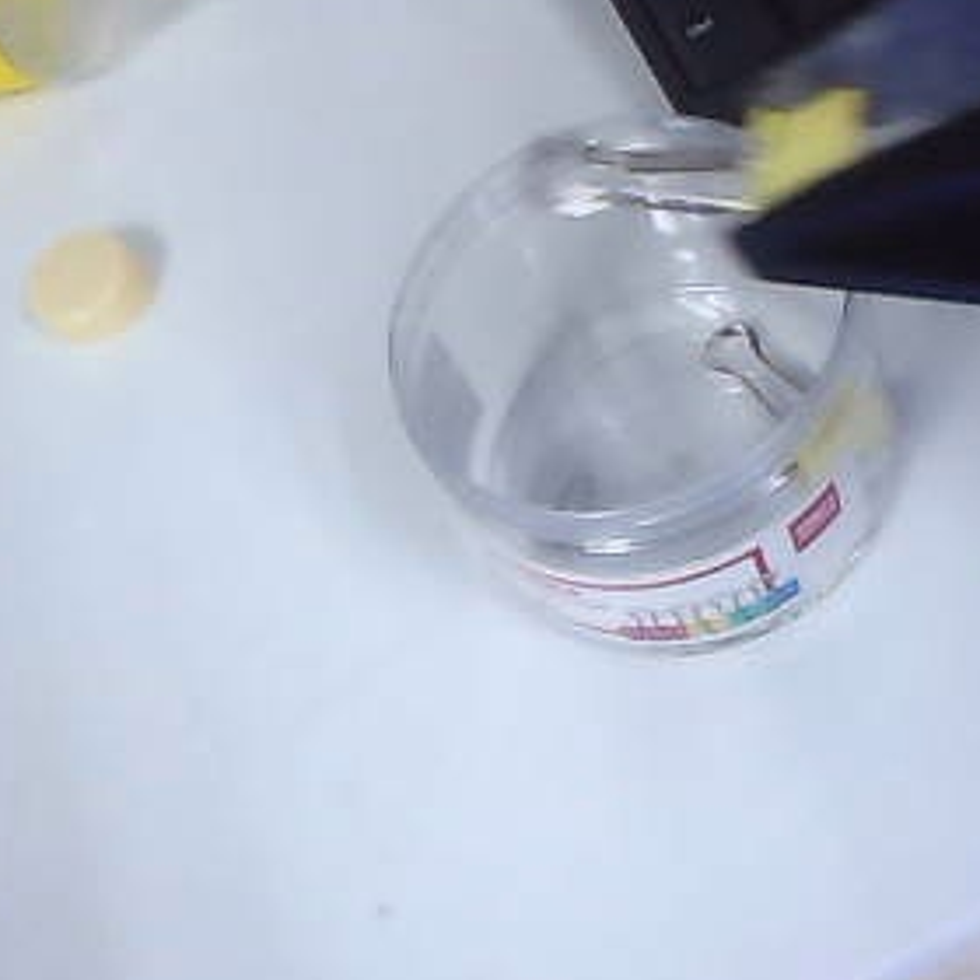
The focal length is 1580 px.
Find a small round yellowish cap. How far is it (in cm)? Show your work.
Pixel: (92, 281)
Endpoints: (46, 329), (132, 243)
Size in pixels = sqrt((132 - 46)^2 + (329 - 243)^2) = 122 px
Real size: about 3.4 cm
Depth = focal length * real size / size in pixels = 1580 * 3.4 / 122 = 44.0 cm
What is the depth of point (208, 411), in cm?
42.9
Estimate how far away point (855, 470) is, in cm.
32.5
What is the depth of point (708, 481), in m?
0.30
